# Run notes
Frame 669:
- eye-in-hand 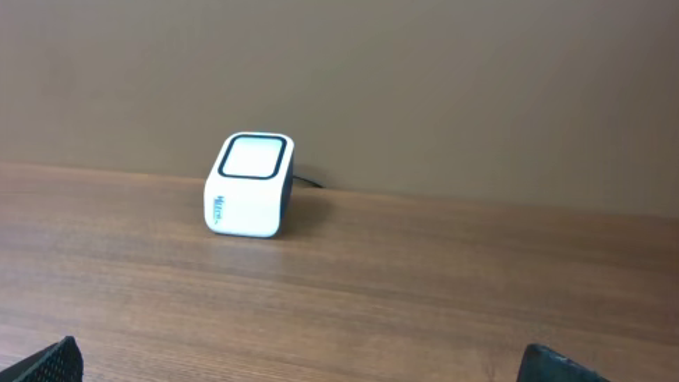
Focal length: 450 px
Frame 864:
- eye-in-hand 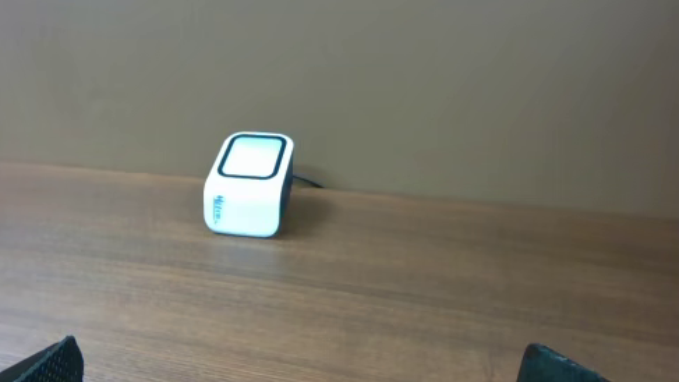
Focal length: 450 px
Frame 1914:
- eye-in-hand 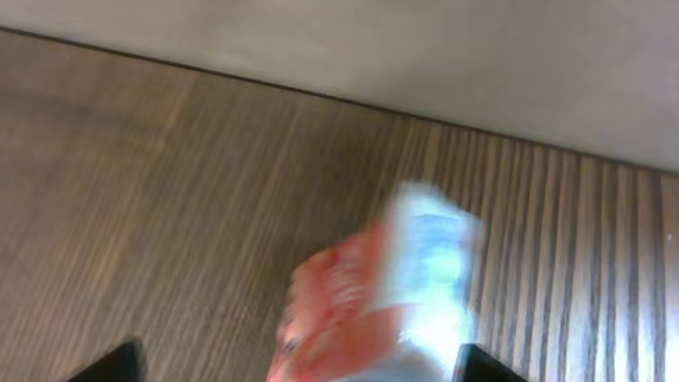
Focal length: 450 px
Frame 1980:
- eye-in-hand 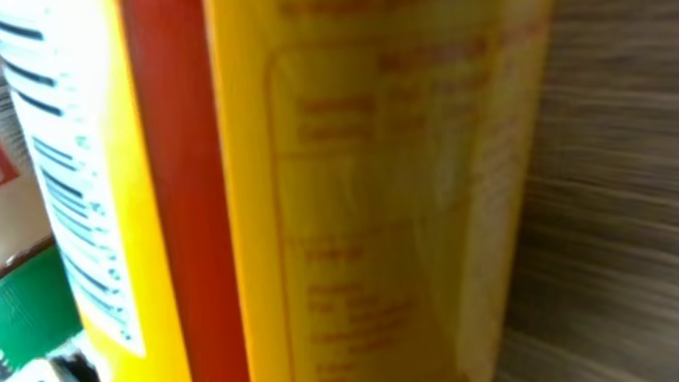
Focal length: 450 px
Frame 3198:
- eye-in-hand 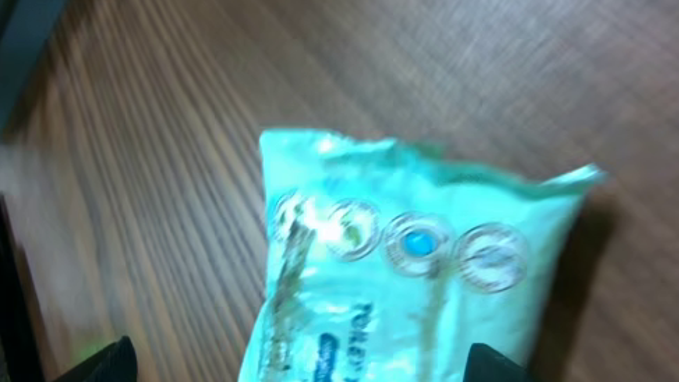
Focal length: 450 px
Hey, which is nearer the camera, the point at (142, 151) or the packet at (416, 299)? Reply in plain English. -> The packet at (416, 299).
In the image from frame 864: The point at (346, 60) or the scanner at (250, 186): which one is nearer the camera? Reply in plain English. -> That's the scanner at (250, 186).
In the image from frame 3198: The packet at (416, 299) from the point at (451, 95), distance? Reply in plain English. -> ~6.3 cm
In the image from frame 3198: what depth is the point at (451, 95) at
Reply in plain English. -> 13.5 cm or so.
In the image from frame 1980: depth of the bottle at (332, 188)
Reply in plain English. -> That's 4.3 cm.
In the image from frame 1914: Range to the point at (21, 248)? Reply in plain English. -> The depth is 18.4 cm.
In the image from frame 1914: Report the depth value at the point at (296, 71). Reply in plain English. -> Approximately 21.1 cm.
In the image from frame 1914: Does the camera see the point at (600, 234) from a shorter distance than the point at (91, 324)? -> No
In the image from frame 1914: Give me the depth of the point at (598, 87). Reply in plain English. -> Its depth is about 18.0 cm.
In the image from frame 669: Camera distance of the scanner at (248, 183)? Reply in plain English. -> About 49.8 cm from the camera.
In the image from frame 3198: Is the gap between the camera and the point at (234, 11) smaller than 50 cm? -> Yes
